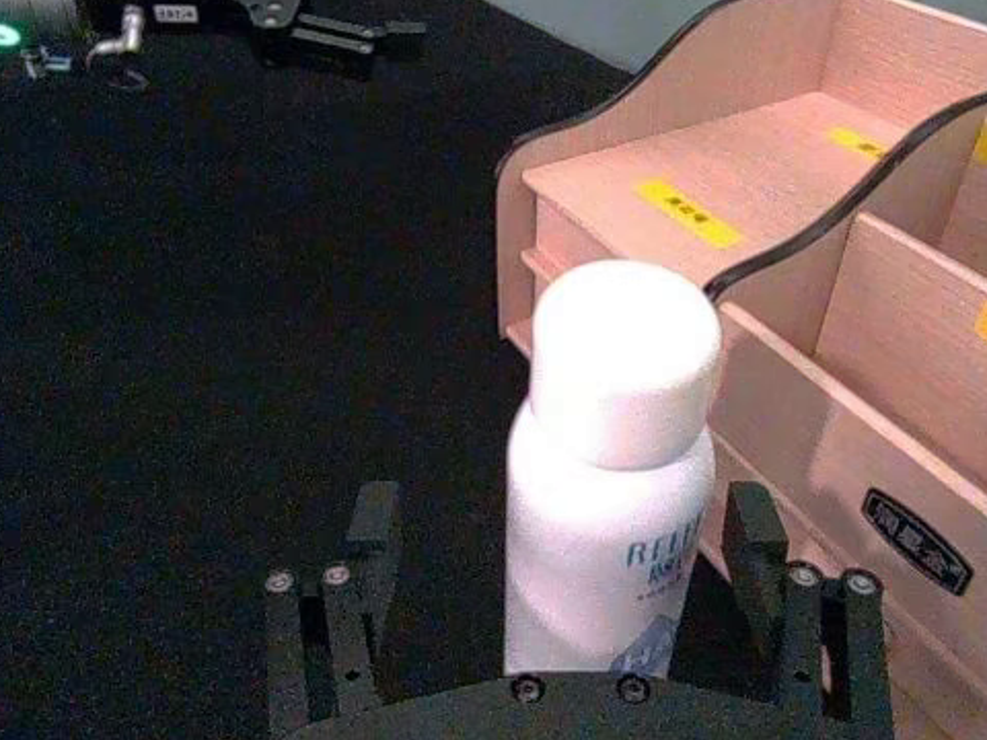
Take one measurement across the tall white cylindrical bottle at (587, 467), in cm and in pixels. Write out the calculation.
Physical size ≈ 4.2 cm
Edge pixels: (507, 464), (713, 474)
Size in pixels = sqrt((713 - 507)^2 + (474 - 464)^2) = 206 px
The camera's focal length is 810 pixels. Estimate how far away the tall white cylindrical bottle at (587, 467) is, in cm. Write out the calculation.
Distance = focal length * physical size / size in pixels = 810 * 4.2 / 206 = 16.5 cm
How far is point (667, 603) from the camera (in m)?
0.178
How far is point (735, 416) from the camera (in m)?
0.251
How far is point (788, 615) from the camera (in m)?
0.130
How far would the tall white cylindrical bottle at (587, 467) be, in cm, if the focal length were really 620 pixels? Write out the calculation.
Distance = focal length * physical size / size in pixels = 620 * 4.2 / 206 = 12.6 cm
